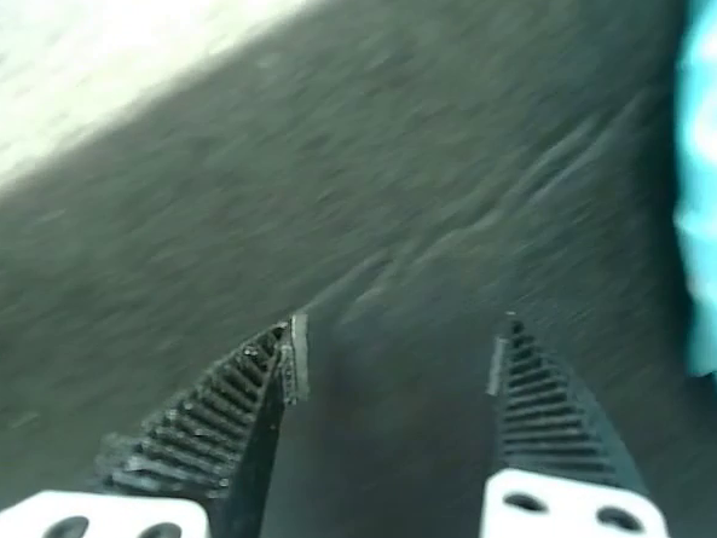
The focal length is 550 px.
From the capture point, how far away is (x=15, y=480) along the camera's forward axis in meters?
0.154

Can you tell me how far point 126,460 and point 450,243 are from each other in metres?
0.096

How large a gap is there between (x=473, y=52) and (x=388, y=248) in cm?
5.5

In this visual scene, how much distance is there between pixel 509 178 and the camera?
0.148 m

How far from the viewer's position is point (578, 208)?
15.2 centimetres

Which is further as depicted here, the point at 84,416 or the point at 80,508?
the point at 84,416

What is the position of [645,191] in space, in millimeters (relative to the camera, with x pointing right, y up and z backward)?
(79, 21, -153)

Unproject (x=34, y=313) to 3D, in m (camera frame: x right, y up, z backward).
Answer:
(-0.086, -0.012, -0.145)

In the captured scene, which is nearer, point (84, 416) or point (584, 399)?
point (584, 399)

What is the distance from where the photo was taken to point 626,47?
0.144 meters

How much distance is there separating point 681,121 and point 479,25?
60mm

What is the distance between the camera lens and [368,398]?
0.517ft

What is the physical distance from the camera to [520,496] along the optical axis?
78 mm

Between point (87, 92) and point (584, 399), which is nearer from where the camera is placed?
point (584, 399)

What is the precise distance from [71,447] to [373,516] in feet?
0.288

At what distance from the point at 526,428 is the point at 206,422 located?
5.5 centimetres

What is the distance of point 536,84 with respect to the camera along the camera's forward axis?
0.471ft

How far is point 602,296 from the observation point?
158mm

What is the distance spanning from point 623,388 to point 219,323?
0.118m

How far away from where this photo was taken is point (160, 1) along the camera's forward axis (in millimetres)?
132

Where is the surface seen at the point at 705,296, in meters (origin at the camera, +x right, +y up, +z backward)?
(0.095, -0.008, -0.152)
